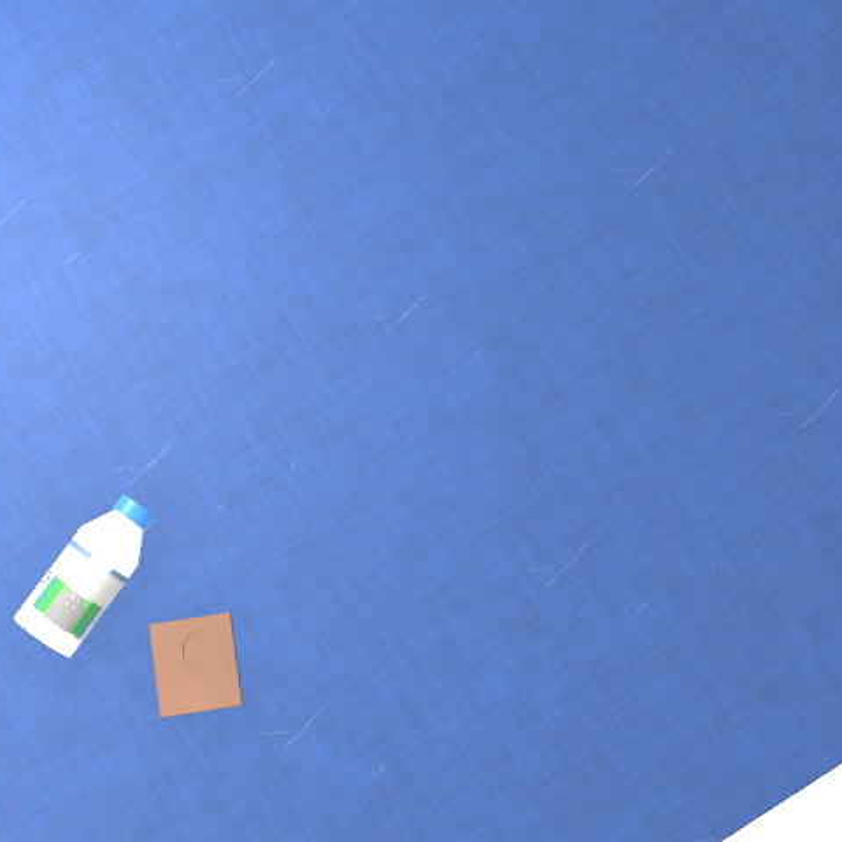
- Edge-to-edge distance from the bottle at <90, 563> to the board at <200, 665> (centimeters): 3
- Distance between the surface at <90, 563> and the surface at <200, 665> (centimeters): 11
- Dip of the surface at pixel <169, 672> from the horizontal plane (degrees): 0
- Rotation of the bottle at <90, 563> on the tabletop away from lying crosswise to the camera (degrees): 55
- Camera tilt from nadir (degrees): 11
